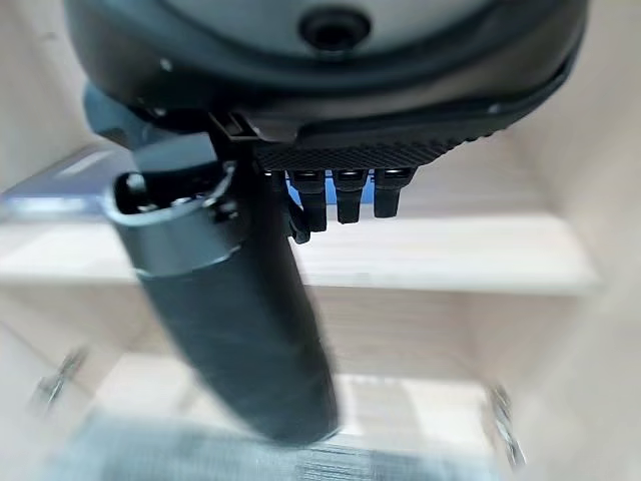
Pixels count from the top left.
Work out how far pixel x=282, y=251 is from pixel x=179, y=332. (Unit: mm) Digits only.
32
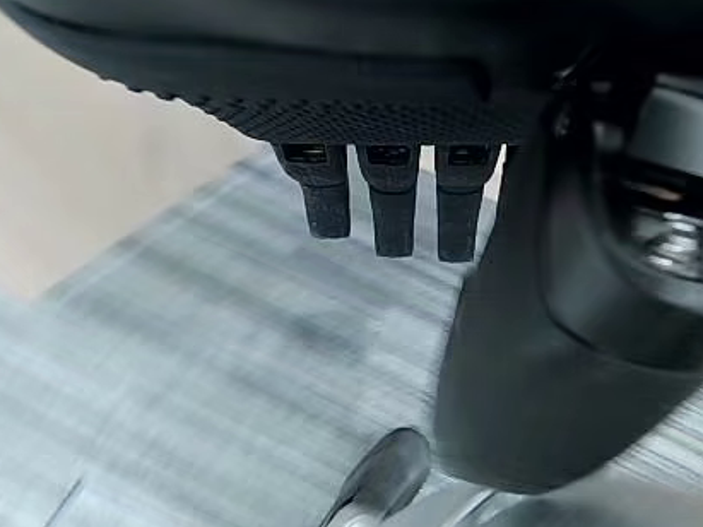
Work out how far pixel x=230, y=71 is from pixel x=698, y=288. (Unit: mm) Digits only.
64
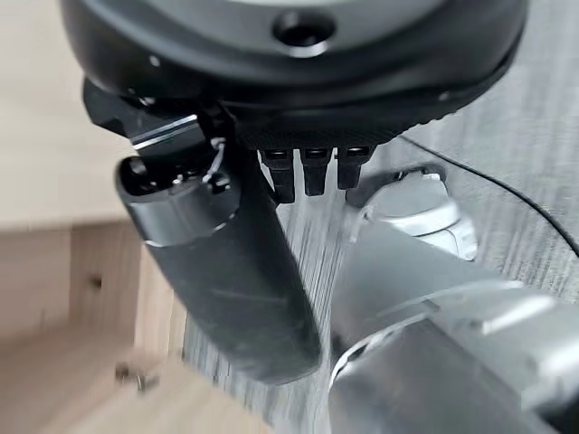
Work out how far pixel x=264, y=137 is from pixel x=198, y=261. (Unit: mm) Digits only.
35
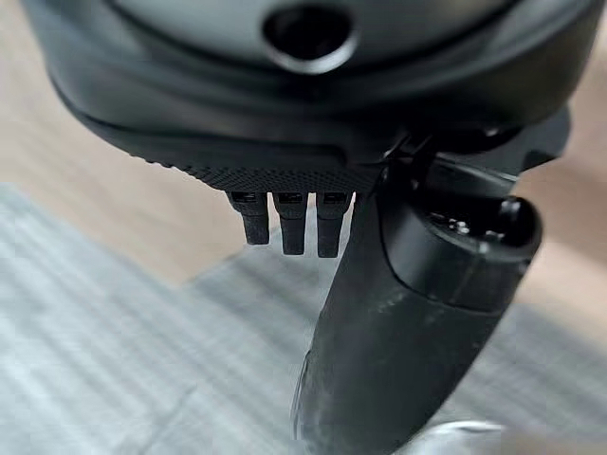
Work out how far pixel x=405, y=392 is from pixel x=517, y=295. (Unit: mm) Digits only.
405
